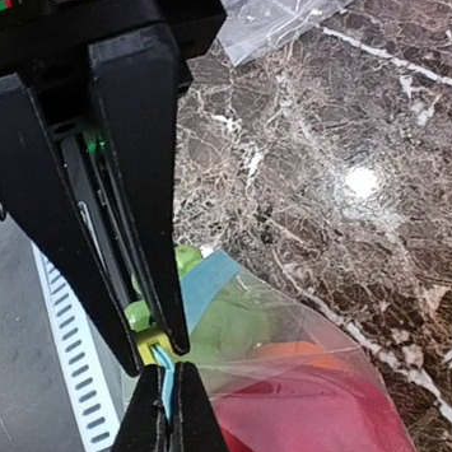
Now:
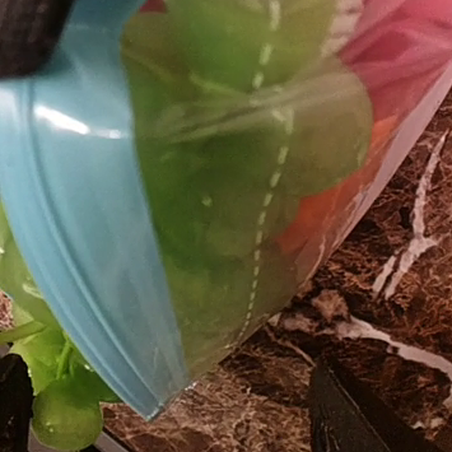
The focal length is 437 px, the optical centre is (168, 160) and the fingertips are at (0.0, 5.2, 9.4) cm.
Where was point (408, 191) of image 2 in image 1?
out of view
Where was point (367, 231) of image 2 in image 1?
out of view
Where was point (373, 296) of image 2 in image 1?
[442, 362]
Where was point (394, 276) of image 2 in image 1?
out of view
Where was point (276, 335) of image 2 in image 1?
[371, 360]
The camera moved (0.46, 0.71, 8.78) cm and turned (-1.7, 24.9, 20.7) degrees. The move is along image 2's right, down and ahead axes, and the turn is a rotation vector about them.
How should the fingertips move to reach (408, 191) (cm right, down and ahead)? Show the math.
In image 1: out of view, so can't triangulate
Estimated depth ≈ 15.3 cm
Right of the camera ≈ 9.4 cm
Down from the camera ≈ 1.2 cm
Offset = (right, down, depth) - fingertips = (9.4, 1.2, 15.3) - (0.0, 5.2, 9.4) = (9.4, -4.0, 5.9) cm
Is that point where the fingertips would close? no
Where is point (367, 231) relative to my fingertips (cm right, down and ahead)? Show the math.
In image 1: out of view, so can't triangulate
Estimated depth ≈ 15.4 cm
Right of the camera ≈ 7.6 cm
Down from the camera ≈ 2.7 cm
Offset = (right, down, depth) - fingertips = (7.6, 2.7, 15.4) - (0.0, 5.2, 9.4) = (7.6, -2.5, 6.0) cm
Is that point where the fingertips would close? no
